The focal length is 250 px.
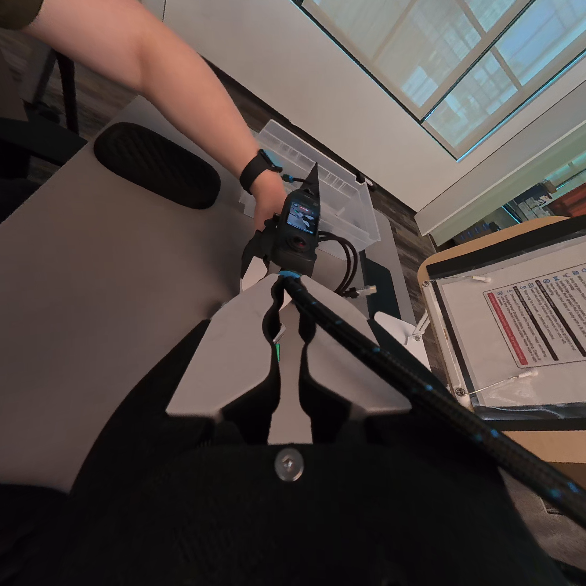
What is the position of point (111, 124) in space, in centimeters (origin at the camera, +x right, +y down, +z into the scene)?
(-30.5, -28.4, 41.4)

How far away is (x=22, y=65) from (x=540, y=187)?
4358 millimetres

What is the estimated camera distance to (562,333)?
0.323 metres

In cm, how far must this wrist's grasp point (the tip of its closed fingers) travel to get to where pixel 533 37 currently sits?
357.6

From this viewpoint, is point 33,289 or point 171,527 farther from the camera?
point 33,289

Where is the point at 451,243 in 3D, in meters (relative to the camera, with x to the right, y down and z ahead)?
(2.372, -0.745, 3.672)

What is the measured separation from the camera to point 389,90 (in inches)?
95.06

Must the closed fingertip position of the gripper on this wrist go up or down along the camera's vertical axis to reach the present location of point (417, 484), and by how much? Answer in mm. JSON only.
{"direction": "down", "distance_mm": 44}

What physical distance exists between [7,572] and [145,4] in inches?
109.79

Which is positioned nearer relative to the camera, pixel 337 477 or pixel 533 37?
pixel 337 477

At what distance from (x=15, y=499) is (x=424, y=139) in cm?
352.9

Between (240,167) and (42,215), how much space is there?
0.813ft

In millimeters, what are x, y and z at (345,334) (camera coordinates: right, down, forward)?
(17, 14, 82)

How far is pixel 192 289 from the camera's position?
1.162 ft

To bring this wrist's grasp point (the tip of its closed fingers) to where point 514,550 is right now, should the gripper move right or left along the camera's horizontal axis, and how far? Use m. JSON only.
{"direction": "right", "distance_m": 0.039}

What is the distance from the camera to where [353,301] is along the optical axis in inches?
21.53

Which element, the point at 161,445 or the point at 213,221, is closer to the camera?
the point at 161,445

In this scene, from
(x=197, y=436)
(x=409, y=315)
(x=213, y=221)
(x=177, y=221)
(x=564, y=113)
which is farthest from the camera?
(x=564, y=113)

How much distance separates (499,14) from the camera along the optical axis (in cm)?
200.2

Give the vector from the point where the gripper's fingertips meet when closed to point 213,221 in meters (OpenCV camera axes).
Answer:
(-0.140, -0.120, 0.293)

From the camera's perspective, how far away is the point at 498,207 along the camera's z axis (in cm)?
288.6

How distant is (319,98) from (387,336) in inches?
119.33

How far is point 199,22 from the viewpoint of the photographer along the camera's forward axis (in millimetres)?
2014

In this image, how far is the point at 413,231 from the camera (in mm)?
3184

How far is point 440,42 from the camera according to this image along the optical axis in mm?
2142

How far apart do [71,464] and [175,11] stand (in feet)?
10.067

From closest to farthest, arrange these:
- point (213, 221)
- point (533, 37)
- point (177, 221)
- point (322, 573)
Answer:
point (322, 573), point (177, 221), point (213, 221), point (533, 37)
